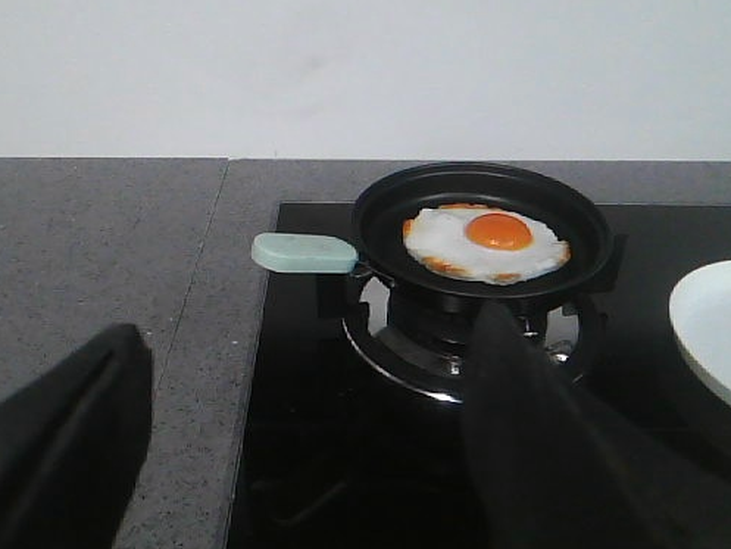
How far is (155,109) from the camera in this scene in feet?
2.350

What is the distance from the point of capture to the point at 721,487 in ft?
0.267

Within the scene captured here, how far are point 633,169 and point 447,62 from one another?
0.217 meters

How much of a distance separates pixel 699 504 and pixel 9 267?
1.962 feet

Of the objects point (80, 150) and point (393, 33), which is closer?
point (393, 33)

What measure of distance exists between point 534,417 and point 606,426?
1.3 cm

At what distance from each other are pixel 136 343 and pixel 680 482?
75 mm

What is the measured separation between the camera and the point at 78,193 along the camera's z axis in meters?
0.681

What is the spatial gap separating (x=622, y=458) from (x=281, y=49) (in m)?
0.652

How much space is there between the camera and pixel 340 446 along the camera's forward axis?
1.419 ft

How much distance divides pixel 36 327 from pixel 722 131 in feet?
2.194

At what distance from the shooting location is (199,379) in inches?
18.93

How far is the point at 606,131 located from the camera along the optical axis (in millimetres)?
748

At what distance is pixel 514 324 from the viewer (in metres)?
0.121

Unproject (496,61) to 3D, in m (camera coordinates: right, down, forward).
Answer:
(0.127, -0.207, 0.699)

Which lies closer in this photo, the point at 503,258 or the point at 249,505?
the point at 249,505

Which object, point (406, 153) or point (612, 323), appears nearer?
point (612, 323)

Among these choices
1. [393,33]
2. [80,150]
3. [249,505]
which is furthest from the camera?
[80,150]

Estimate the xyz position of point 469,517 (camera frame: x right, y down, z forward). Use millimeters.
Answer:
(54, 126, 397)

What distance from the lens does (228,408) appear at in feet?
1.509

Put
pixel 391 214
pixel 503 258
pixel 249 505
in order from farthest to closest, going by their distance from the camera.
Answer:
pixel 391 214
pixel 503 258
pixel 249 505

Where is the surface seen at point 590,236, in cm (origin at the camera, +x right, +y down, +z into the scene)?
(14.4, -2.5, 47.4)

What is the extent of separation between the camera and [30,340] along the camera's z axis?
1.664 ft
